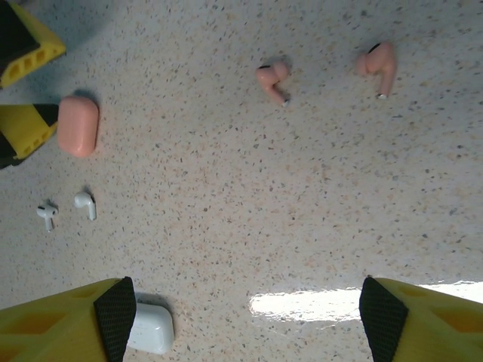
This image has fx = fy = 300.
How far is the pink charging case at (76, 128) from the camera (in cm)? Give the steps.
Real span ≈ 5.9 cm
Edges: (74, 155), (80, 97)
Span in the image = √((80 − 74)² + (155 − 97)²) = 58 px
Depth = focal length × real span / span in the image = 300 × 5.9 / 58 = 30.5 cm
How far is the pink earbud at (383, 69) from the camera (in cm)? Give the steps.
Real span ≈ 2.4 cm
Edges: (369, 50), (392, 81)
Span in the image = √((392 − 369)² + (81 − 50)²) = 39 px
Depth = focal length × real span / span in the image = 300 × 2.4 / 39 = 18.5 cm
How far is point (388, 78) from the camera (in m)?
0.176
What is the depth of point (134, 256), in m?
0.295
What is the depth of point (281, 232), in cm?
22.3
